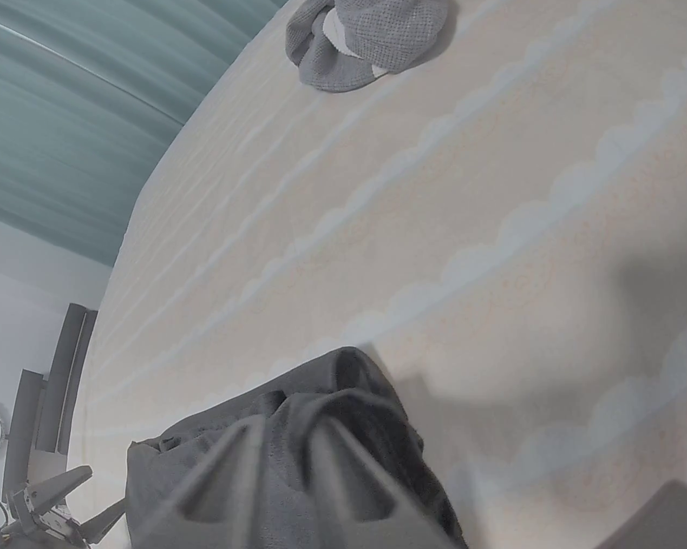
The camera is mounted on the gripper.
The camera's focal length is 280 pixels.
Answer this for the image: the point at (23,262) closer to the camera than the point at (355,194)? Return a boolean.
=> false
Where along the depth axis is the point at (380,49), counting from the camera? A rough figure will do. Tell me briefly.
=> I'd estimate 0.18m.
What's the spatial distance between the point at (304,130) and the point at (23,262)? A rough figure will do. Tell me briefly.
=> Straight line: 2.67m.
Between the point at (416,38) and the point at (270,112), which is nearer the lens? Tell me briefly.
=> Closer: the point at (416,38)
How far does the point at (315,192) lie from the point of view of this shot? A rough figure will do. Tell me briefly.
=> 0.20m from the camera.
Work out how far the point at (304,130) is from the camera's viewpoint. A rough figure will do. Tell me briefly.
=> The point at (304,130) sits about 0.25m away.
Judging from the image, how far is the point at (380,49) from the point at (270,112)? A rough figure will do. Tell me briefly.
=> approx 0.20m
